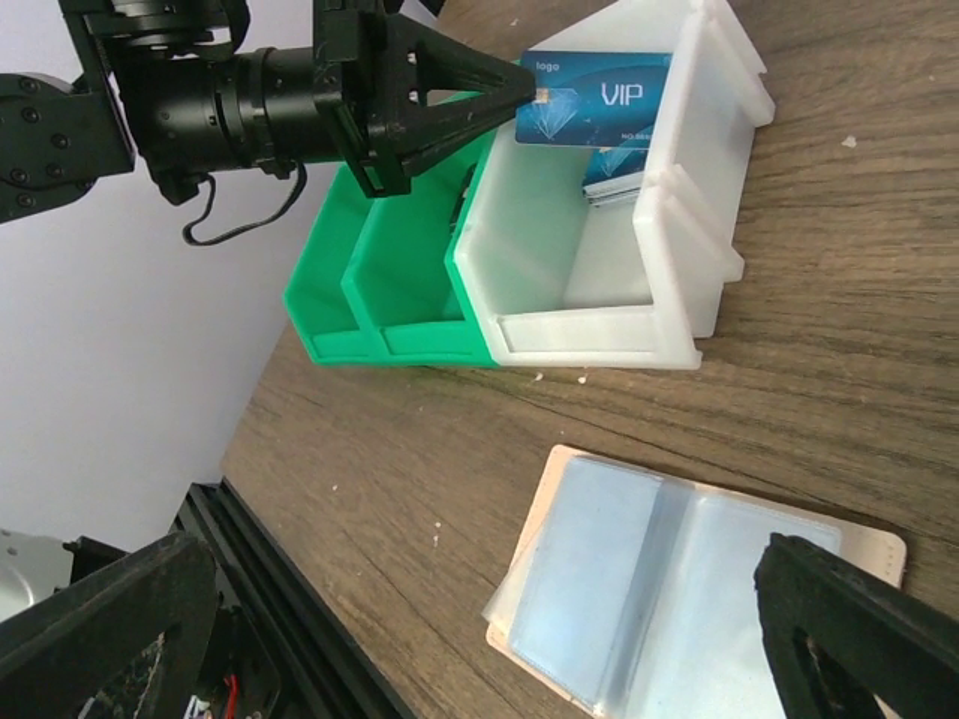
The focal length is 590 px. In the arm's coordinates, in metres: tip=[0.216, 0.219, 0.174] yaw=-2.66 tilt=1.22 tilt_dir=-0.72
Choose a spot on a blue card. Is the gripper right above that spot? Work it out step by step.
Blue card: at (597, 98)
Spot straight below the gripper: (841, 677)
Gap right in the image: about -0.004 m
Gap up in the image: about 0.256 m
Image right, in the arm's axes = (cos(yaw), sin(yaw)) = (cos(-2.66), sin(-2.66)) = (-0.886, -0.463)
Image up, in the arm's axes = (-sin(yaw), cos(yaw)) = (0.463, -0.886)
Move = gap right * image right + gap up * image up = -0.004 * (-0.886, -0.463) + 0.256 * (0.463, -0.886) = (0.122, -0.225) m
New position = tip + move = (0.216, 0.219) + (0.122, -0.225) = (0.338, -0.006) m
Length of the move = sqrt(0.122^2 + (-0.225)^2) = 0.256 m
Lined up (within 0.02 m)? 0.256 >= 0.02, so no
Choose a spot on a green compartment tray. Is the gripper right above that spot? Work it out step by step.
Green compartment tray: at (375, 292)
Spot straight below the gripper: (841, 677)
Gap right in the image: about -0.195 m
Gap up in the image: about 0.247 m
Image right, in the arm's axes = (cos(yaw), sin(yaw)) = (cos(-2.66), sin(-2.66)) = (-0.886, -0.463)
Image up, in the arm's axes = (-sin(yaw), cos(yaw)) = (0.463, -0.886)
Move = gap right * image right + gap up * image up = -0.195 * (-0.886, -0.463) + 0.247 * (0.463, -0.886) = (0.287, -0.129) m
New position = tip + move = (0.216, 0.219) + (0.287, -0.129) = (0.503, 0.090) m
Length of the move = sqrt(0.287^2 + (-0.129)^2) = 0.315 m
Lined up (within 0.02 m)? 0.315 >= 0.02, so no
